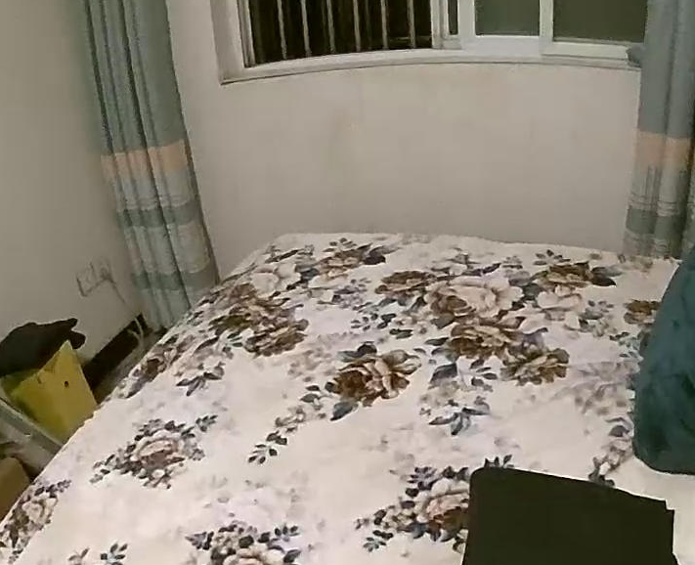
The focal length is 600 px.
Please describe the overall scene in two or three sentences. The photo shows a room with a bed covered in a pale fabric with brown and blue-grey flowers. A dark, flat item and a teal cushion-like object are on the right side of the bed. Behind it is a plain wall with a window flanked by patterned curtains.
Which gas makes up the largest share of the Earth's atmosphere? Nitrogen
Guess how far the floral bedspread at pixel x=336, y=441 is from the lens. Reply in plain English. Looks like 0.79 m.
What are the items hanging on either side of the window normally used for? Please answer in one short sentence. Curtains are normally used to block light and provide privacy.
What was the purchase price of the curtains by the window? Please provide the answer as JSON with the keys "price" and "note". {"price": null, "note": "The purchase price cannot be determined from the photo."}
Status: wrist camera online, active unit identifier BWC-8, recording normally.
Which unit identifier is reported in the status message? BWC-8
